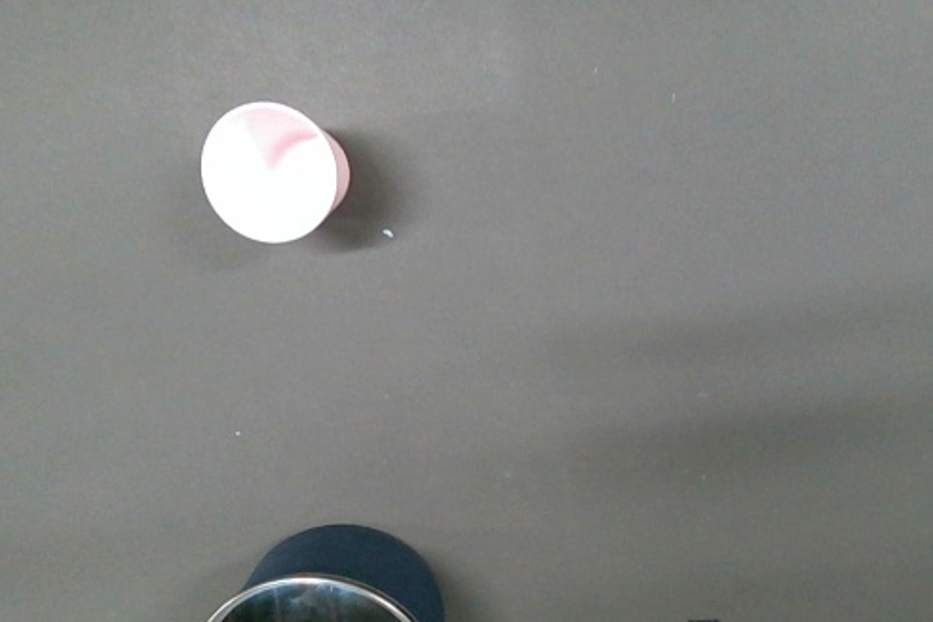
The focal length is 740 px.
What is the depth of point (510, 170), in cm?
48.7
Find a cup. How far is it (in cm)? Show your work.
Location: (274, 170)
Opposite edges: (218, 119), (320, 222)
Apparent size = √((320 - 218)² + (222 - 119)²) = 145 px
True size ≈ 7.7 cm
Distance = focal length × true size / apparent size = 740 × 7.7 / 145 = 39.3 cm
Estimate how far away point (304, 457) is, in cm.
54.7
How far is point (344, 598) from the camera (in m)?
0.514
